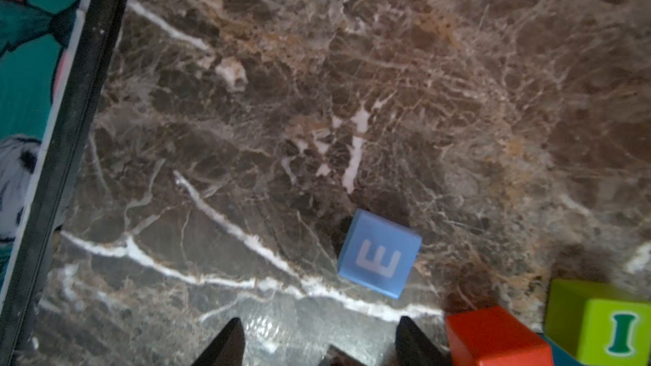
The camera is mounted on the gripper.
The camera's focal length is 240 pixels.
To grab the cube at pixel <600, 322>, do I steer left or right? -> right
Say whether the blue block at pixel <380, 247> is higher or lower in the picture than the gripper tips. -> higher
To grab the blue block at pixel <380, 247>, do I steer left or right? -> right
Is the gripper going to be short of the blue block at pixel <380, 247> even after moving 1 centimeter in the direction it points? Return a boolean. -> true
